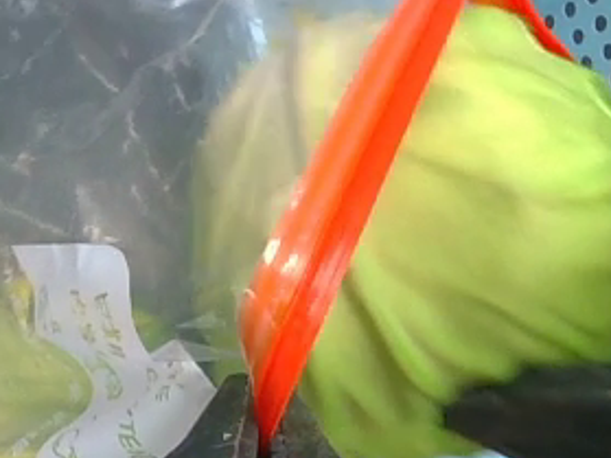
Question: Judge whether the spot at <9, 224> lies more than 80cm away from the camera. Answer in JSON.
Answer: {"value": false}

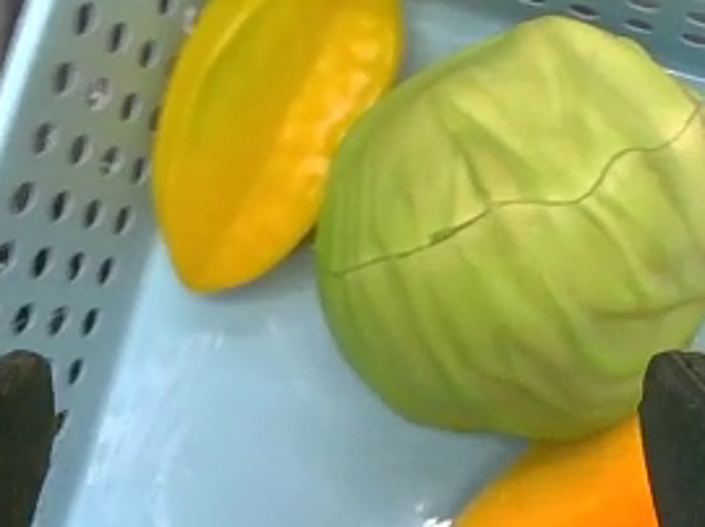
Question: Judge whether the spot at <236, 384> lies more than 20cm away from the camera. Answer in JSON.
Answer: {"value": true}

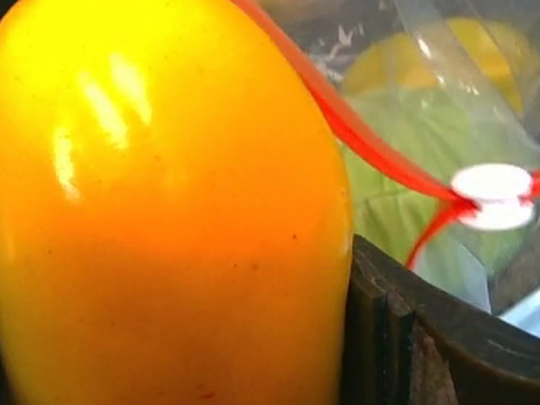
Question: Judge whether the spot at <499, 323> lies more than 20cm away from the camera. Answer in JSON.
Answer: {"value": false}

